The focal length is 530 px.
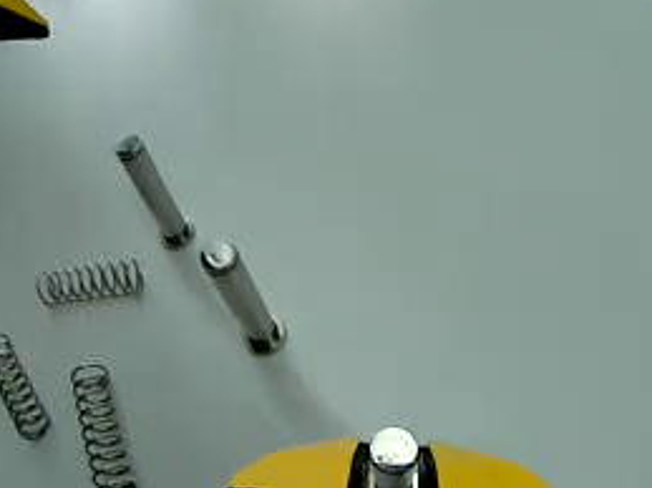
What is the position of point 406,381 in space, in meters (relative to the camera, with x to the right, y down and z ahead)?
(0.028, 0.050, 0.187)

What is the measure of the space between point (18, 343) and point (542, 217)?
24.2 centimetres

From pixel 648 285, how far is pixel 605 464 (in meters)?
0.08

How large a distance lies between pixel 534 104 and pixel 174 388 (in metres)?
0.22

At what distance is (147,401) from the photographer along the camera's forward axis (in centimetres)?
19.4

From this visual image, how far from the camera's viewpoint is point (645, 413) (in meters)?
0.16

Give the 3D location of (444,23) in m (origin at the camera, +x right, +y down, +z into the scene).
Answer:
(0.073, -0.137, 0.307)

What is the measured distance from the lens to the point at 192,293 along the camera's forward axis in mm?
220

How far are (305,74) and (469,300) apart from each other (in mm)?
165

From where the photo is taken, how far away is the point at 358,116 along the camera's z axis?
26.8 centimetres

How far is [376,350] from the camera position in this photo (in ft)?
0.64

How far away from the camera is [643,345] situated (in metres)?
0.18

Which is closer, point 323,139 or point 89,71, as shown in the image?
point 323,139

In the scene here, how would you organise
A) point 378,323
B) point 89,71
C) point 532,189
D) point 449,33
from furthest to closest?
1. point 89,71
2. point 449,33
3. point 532,189
4. point 378,323

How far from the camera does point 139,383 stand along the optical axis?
199 mm

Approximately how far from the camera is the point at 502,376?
18.1 cm

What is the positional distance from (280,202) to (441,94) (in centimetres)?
10.5

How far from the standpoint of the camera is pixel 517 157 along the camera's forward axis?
0.24 metres

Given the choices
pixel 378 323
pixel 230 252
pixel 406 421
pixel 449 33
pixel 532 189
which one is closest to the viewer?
pixel 230 252

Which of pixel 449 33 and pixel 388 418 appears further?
pixel 449 33

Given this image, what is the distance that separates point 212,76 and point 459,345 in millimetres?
214

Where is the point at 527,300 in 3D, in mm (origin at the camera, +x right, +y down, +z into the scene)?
(78, 23, 197)

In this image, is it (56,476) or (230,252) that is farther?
(56,476)
